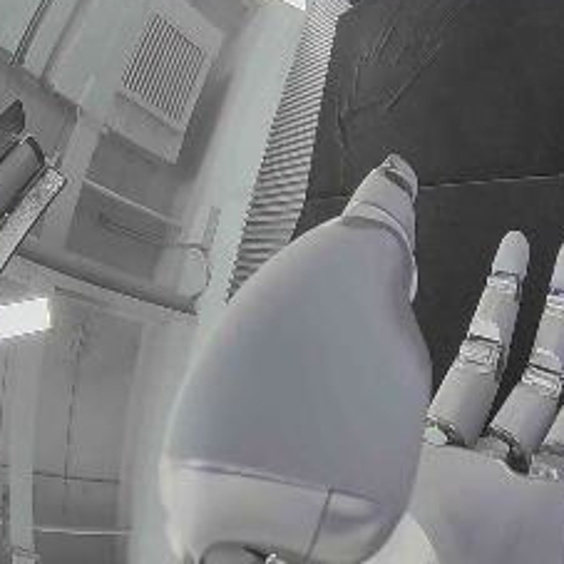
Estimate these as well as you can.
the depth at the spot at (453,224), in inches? 28.1 inches
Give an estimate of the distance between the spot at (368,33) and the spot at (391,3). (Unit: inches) 5.0 inches
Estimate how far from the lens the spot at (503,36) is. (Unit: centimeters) 63.9 centimeters
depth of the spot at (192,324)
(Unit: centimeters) 199.6 centimeters
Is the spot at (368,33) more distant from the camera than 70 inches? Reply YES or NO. NO
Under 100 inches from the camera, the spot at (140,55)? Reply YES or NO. YES
